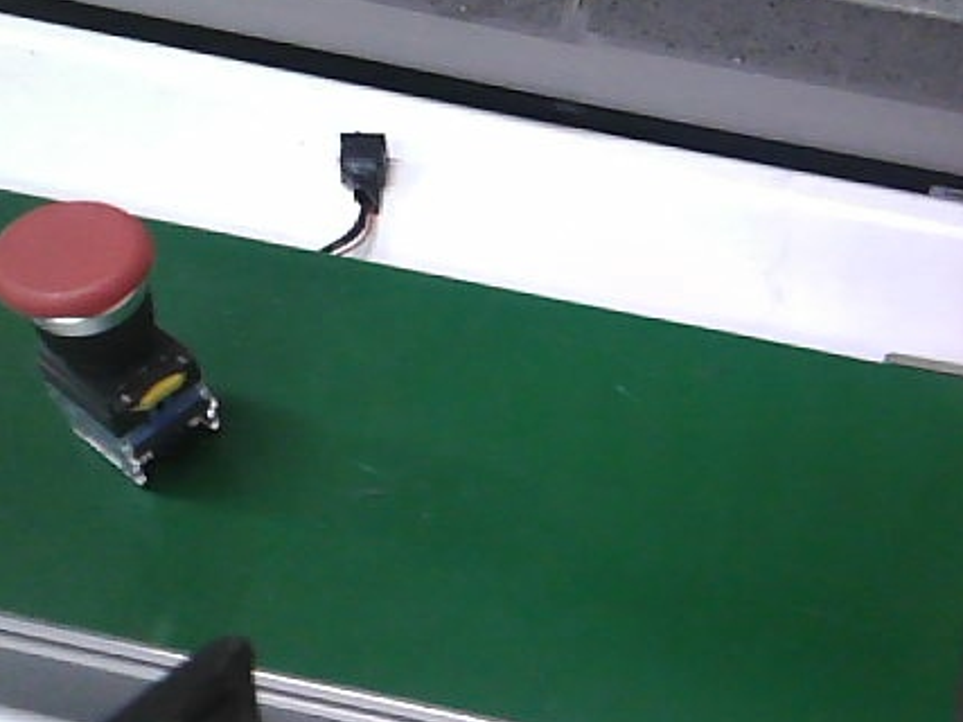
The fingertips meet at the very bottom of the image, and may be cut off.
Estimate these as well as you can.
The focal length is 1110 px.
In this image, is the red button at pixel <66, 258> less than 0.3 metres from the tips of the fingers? yes
